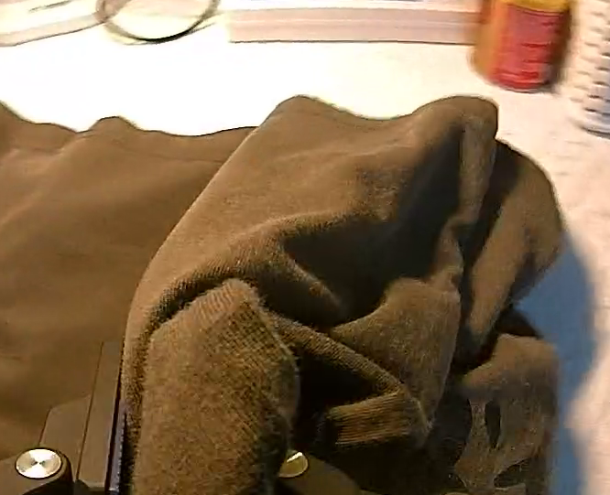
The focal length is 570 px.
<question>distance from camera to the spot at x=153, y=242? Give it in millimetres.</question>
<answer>214</answer>
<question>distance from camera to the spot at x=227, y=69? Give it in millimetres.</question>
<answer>318</answer>
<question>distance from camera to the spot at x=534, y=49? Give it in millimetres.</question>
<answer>299</answer>
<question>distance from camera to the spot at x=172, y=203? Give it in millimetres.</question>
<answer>224</answer>
